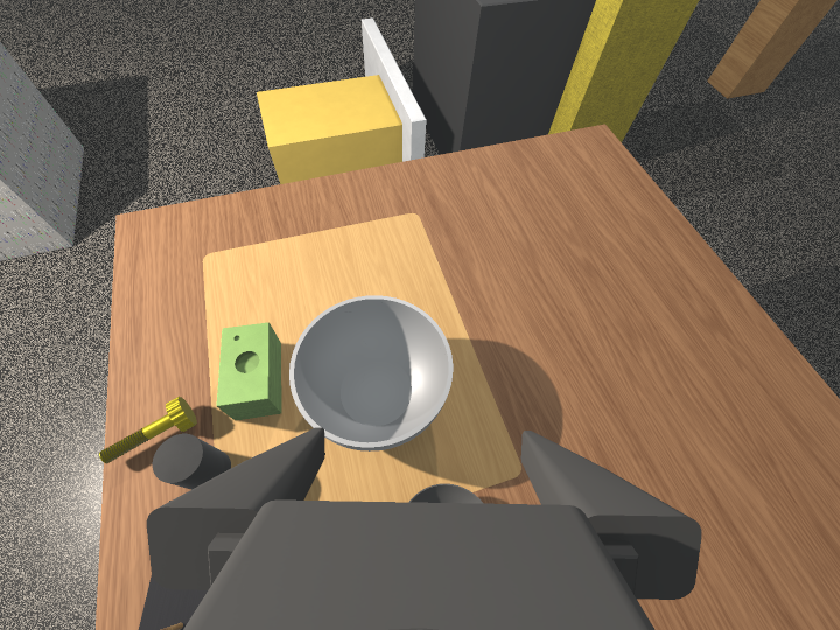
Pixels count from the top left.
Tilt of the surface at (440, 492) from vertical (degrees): 41°
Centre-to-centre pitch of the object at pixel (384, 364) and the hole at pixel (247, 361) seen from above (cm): 14.6 cm
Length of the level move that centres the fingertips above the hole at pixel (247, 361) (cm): 23.8 cm
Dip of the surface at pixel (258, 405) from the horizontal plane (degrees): 89°
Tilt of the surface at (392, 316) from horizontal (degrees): 77°
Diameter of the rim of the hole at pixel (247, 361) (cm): 2.7 cm
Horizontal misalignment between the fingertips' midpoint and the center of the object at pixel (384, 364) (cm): 14.0 cm
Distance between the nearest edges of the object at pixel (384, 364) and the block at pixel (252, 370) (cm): 3.3 cm
